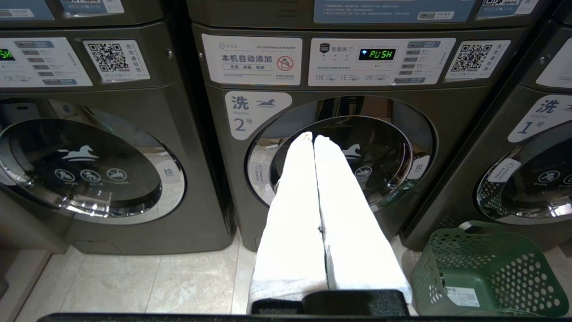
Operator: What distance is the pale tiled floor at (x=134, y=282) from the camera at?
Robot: Approximately 48.5 inches.
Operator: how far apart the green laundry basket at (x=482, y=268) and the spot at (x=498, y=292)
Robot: Approximately 3.8 inches.
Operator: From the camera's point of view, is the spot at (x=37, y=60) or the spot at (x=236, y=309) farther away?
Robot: The spot at (x=236, y=309).
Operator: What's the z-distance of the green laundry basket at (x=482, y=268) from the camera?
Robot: Approximately 47.7 inches.
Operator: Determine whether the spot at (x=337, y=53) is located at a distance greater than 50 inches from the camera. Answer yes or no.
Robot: No.
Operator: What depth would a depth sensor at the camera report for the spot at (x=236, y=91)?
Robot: Approximately 25.6 inches.
